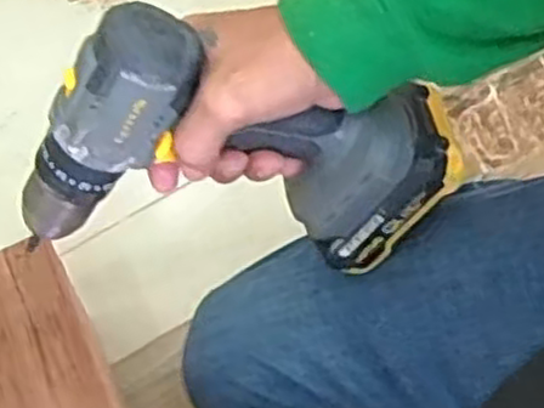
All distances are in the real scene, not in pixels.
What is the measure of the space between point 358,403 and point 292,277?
100mm

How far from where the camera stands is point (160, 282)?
762 mm

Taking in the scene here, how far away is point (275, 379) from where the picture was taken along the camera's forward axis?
1.915ft

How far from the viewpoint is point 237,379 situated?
60.2 cm

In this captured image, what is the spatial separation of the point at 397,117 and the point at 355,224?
2.82 inches

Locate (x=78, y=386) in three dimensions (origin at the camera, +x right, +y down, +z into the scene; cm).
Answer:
(-12.4, 11.7, 55.1)

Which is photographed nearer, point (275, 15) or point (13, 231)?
point (275, 15)

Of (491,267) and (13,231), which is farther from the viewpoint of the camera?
(13,231)

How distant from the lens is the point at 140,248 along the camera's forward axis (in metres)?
0.767

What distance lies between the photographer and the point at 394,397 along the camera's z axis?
0.525 m

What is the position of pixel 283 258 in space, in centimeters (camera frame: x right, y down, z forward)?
(0.8, 3.9, 62.9)

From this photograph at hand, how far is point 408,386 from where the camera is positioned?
52.0 cm

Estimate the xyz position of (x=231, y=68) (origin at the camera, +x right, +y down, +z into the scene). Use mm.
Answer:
(-20, -67, 431)

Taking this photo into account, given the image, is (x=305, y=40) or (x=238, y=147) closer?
(x=305, y=40)

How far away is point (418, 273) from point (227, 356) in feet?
0.508

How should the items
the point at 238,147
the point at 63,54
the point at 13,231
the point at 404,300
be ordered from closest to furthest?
1. the point at 238,147
2. the point at 404,300
3. the point at 13,231
4. the point at 63,54

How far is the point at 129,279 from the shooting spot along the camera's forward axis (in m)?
0.756

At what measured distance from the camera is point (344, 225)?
522 millimetres

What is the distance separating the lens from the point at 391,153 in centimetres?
48.9

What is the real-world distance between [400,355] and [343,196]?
0.103 metres

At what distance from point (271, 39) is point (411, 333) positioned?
0.654 feet

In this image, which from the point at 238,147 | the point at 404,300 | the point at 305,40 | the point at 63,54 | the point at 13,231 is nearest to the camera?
the point at 305,40

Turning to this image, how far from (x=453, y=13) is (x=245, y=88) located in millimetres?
105
